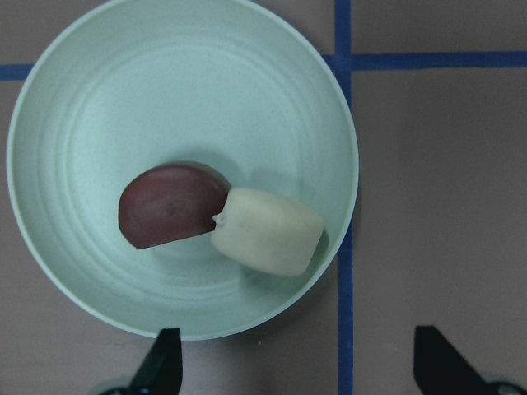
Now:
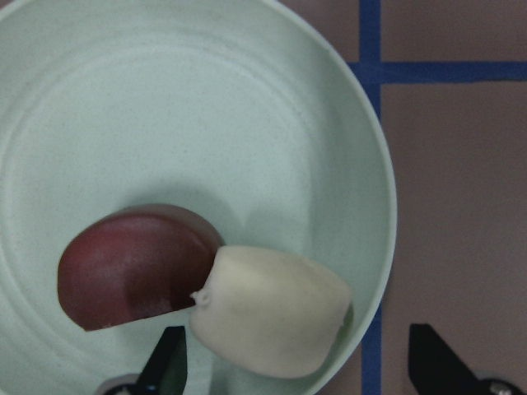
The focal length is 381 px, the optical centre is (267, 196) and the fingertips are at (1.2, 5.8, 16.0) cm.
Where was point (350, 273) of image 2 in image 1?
[326, 212]
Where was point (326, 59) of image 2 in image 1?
[307, 53]
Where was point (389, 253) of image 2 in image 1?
[352, 194]
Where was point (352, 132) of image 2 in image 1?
[327, 107]
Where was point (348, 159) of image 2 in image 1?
[325, 127]
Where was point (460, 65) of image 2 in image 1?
[412, 56]
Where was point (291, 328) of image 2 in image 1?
[280, 237]
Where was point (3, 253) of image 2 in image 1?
[71, 200]
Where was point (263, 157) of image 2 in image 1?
[263, 127]
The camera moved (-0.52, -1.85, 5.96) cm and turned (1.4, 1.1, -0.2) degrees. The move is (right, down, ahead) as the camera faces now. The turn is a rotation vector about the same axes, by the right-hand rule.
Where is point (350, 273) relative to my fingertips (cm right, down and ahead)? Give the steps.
Same point in image 1: (326, 212)
Lens distortion: small
Corrected for the turn = (326, 212) rotated by (-1.4, -1.1, 0.2) degrees = (319, 221)
Parallax in y = 221 − 273 = -52 px
Pixels from centre = 221 − 196 = 25 px
Depth = (focal length × move down − pixels from centre × move ahead) ÷ parallax = (381 × (-1.85) − 25 × 5.96) ÷ (-52) = (-704.85 − 149) ÷ (-52) = -853.85 ÷ (-52) = 16.4 cm
Right of the camera = (x − centre x) × depth ÷ focal length = (350 − 267) × 16.4 ÷ 381 = 3.6 cm
Down from the camera = (y − centre y) × depth ÷ focal length = (273 − 196) × 16.4 ÷ 381 = 3.3 cm
Offset = (right, down, depth) − fingertips = (3.6, 3.3, 16.4) − (1.2, 5.8, 16.0) = (2.4, -2.5, 0.4) cm
If I closed now, would that point be between the fingertips? no
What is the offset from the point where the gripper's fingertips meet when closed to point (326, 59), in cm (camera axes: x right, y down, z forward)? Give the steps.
Same point in image 1: (307, 53)
Lens distortion: small
Corrected for the turn = (307, 53) rotated by (-1.4, -1.1, 0.2) degrees = (300, 64)
Parallax in x = 300 − 326 = -26 px
Pixels from centre = 300 − 267 = 33 px
Depth = (focal length × move right − pixels from centre × move ahead) ÷ parallax = (381 × (-0.52) − 33 × 5.96) ÷ (-26) = (-198.12 − 196.68) ÷ (-26) = -394.8 ÷ (-26) = 15.2 cm
Right of the camera = (x − centre x) × depth ÷ focal length = (326 − 267) × 15.2 ÷ 381 = 2.4 cm
Down from the camera = (y − centre y) × depth ÷ focal length = (59 − 196) × 15.2 ÷ 381 = -5.5 cm
Offset = (right, down, depth) − fingertips = (2.4, -5.5, 15.2) − (1.2, 5.8, 16.0) = (1.2, -11.3, -0.8) cm
If I closed now, would that point be between the fingertips? no
